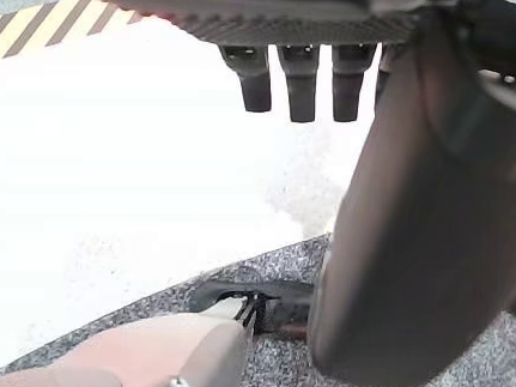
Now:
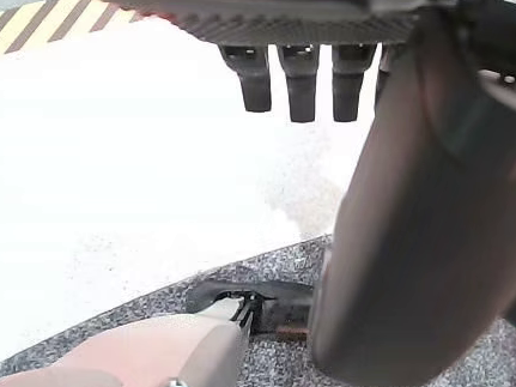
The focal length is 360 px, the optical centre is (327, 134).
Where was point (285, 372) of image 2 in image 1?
[290, 371]
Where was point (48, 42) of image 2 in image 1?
[46, 46]
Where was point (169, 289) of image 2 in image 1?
[171, 290]
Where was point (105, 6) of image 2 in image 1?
[104, 7]
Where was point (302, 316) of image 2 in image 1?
[306, 315]
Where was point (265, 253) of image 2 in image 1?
[267, 252]
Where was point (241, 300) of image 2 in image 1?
[244, 299]
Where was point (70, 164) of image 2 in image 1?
[70, 167]
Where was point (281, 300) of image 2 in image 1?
[285, 299]
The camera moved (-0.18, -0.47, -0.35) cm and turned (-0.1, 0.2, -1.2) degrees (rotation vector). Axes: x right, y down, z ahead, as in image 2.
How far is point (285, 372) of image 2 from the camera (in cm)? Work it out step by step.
Same point in image 1: (290, 371)
Lens distortion: small
Corrected for the turn = (290, 371) rotated by (0.1, -0.2, 1.2) degrees = (284, 369)
Disparity in y = 369 - 372 = -3 px, too small to triangulate
Depth ~ 49.4 cm
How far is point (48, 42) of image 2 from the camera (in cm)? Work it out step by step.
Same point in image 1: (46, 46)
Lens distortion: small
Corrected for the turn = (46, 46) rotated by (0.1, -0.2, 1.2) degrees = (46, 39)
Disparity in y = 39 - 42 = -3 px, too small to triangulate
Depth ~ 61.6 cm
